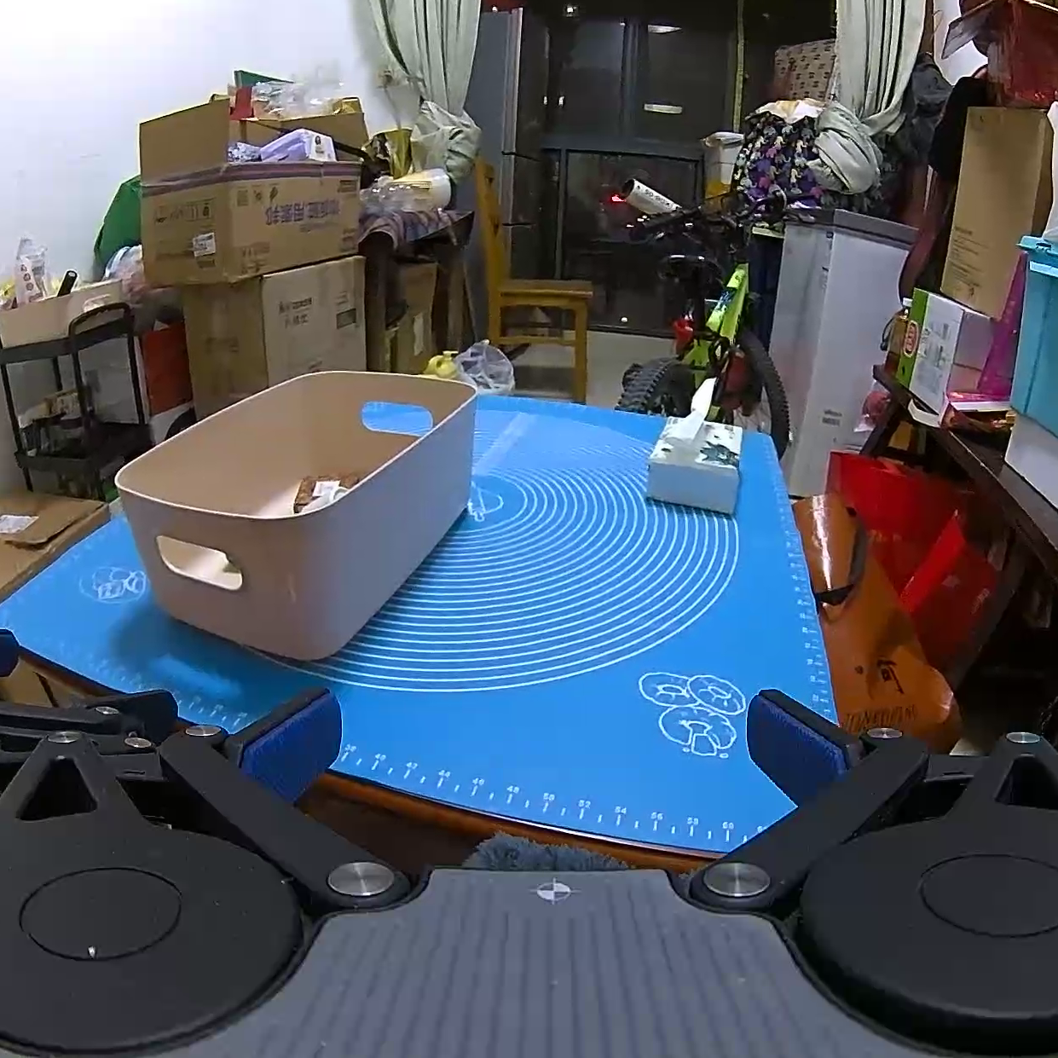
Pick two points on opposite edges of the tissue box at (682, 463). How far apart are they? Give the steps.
Physical size: about 9.1 cm
Edge pixels: (649, 459), (738, 470)
Size in the image = sqrt((738 - 649)^2 + (470 - 459)^2) = 90 px
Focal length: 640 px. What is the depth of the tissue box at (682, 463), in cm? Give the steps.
Depth = focal length * physical size / size in the image = 640 * 9.1 / 90 = 64.7 cm
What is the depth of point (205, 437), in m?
0.49
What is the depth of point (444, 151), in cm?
183.5
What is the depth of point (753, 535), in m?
0.61
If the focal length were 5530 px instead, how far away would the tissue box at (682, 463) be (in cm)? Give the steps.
Depth = focal length * physical size / size in the image = 5530 * 9.1 / 90 = 559.1 cm
